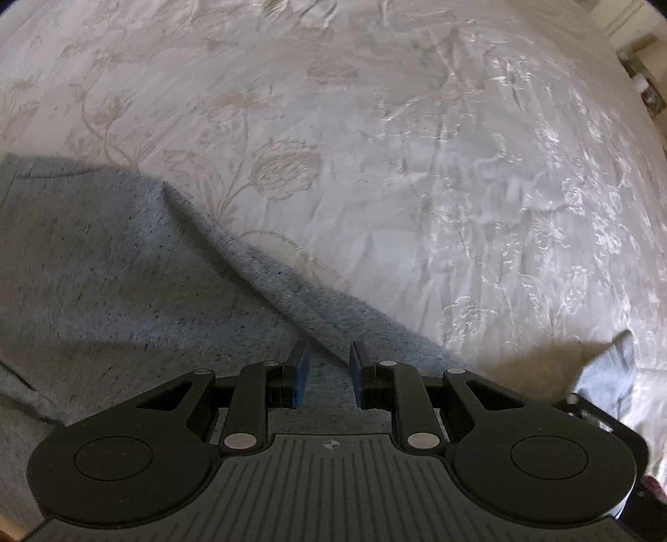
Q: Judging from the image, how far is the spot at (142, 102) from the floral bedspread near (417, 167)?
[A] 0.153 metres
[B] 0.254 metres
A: [B]
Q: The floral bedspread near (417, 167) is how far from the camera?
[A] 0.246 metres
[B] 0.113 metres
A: [A]
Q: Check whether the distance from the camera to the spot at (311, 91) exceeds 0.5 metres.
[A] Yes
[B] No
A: [B]
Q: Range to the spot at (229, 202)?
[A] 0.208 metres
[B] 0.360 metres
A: [A]
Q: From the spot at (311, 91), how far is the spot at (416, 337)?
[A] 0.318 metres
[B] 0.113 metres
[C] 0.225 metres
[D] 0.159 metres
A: [C]
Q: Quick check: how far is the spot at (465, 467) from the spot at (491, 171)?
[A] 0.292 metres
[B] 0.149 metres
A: [A]
